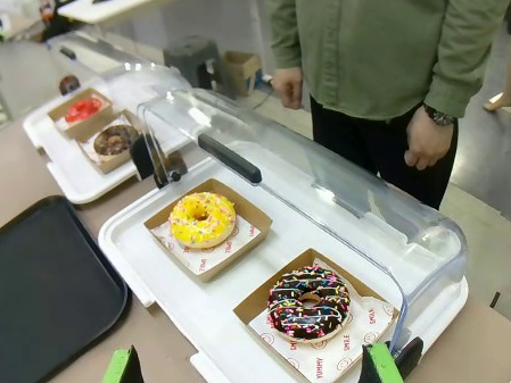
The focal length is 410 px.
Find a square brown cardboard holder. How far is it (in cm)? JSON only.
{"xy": [247, 210], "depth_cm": 58.6}
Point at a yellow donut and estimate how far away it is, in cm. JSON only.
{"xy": [202, 219], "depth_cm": 58.1}
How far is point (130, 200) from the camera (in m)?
0.67
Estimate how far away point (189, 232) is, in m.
0.55
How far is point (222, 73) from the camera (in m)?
2.65
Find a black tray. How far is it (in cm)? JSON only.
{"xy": [40, 291], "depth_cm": 55.3}
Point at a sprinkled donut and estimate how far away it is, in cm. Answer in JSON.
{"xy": [315, 284], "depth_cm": 46.4}
